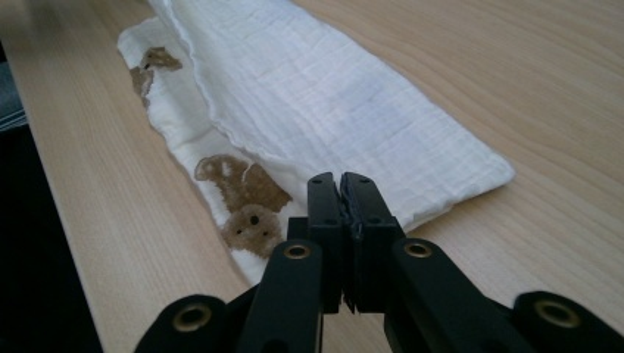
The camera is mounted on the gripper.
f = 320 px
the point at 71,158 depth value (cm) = 20.5
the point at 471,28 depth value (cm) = 24.6
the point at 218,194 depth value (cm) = 17.7
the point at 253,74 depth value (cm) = 22.3
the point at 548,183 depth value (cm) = 16.9
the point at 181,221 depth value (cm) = 17.3
